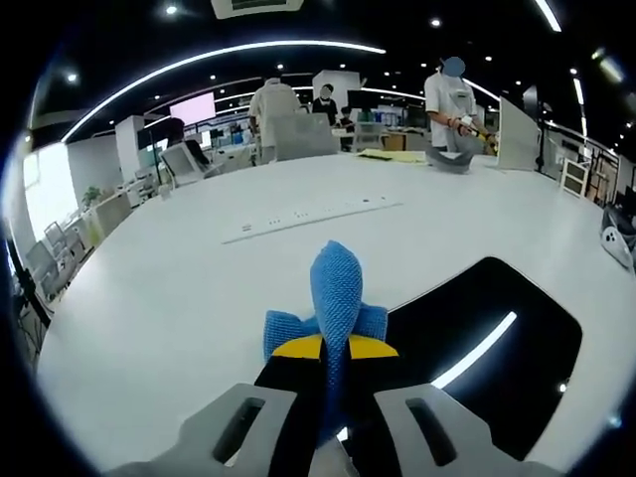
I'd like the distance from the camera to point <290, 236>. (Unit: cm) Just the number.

26

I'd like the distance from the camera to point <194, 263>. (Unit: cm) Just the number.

22

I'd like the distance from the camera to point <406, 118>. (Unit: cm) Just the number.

472

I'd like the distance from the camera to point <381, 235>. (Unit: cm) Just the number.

25

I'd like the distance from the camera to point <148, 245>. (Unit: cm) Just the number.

27

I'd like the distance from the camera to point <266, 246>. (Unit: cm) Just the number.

25

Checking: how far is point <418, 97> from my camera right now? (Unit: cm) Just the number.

473

